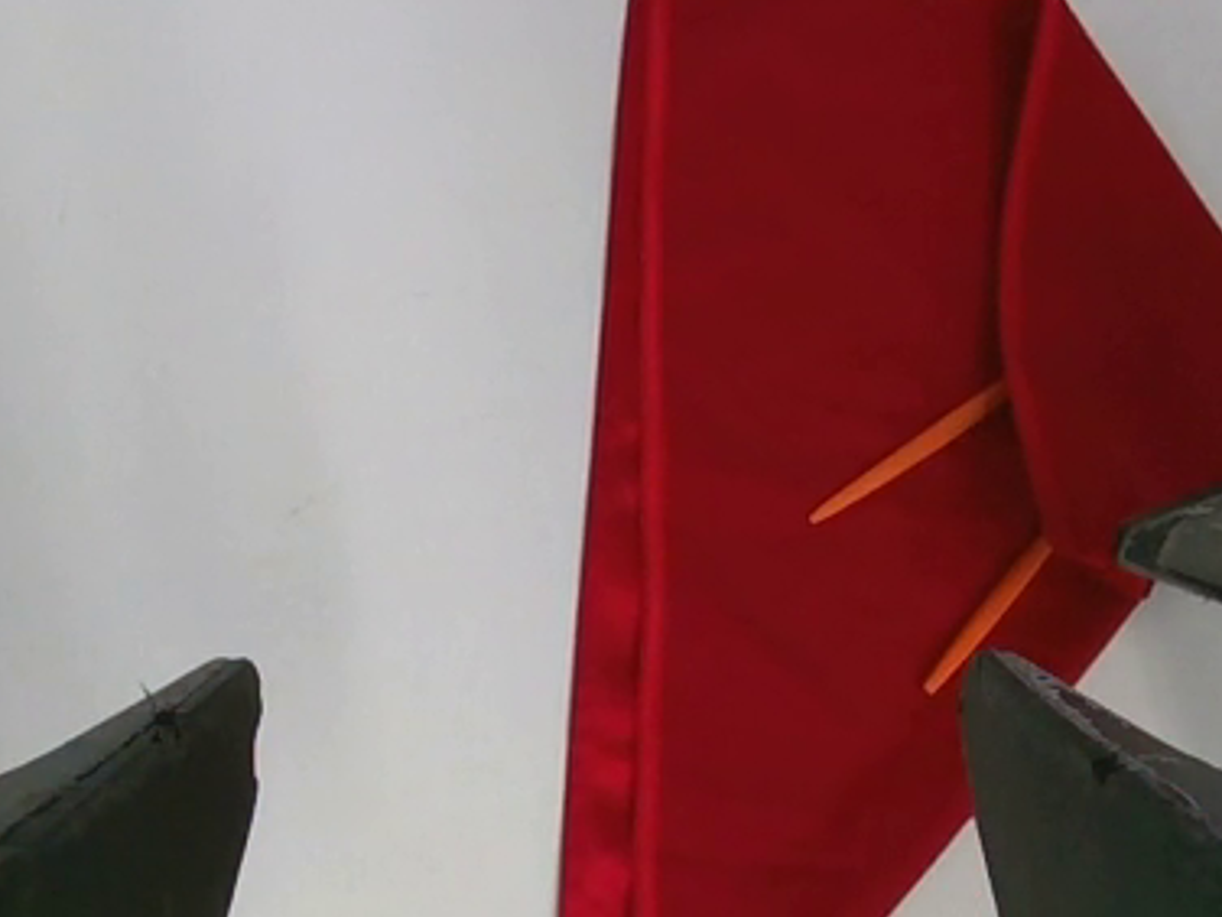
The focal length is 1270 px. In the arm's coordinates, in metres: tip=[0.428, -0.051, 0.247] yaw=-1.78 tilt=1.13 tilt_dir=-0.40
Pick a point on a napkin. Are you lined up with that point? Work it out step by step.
Napkin: at (791, 398)
Spot straight below the gripper: (316, 759)
Error right in the picture ≈ 0.157 m
Error up in the picture ≈ 0.124 m
Picture right, in the arm's axes = (cos(yaw), sin(yaw)) = (cos(-1.78), sin(-1.78)) = (-0.208, -0.978)
Picture up, in the arm's axes = (-sin(yaw), cos(yaw)) = (0.978, -0.208)
Move = error right × picture right + error up × picture up = 0.157 × (-0.208, -0.978) + 0.124 × (0.978, -0.208) = (0.089, -0.179) m
New position = tip + move = (0.428, -0.051) + (0.089, -0.179) = (0.517, -0.230) m
Length of the move = √(0.089² + (-0.179)²) = 0.200 m
Lined up (within 0.02 m)? 0.200 ≥ 0.02, so no
